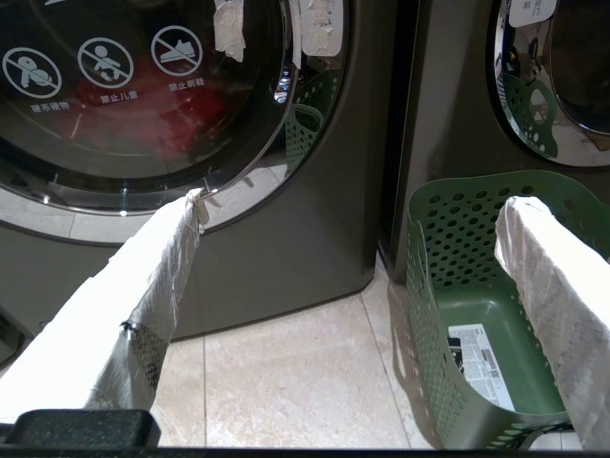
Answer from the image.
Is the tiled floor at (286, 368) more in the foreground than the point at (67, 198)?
No
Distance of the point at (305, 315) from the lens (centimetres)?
84.8 cm
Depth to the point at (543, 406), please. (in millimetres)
694 mm
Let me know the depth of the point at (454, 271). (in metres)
0.806 m
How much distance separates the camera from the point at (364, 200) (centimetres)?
68.4 cm
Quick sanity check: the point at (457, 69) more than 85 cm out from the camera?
No
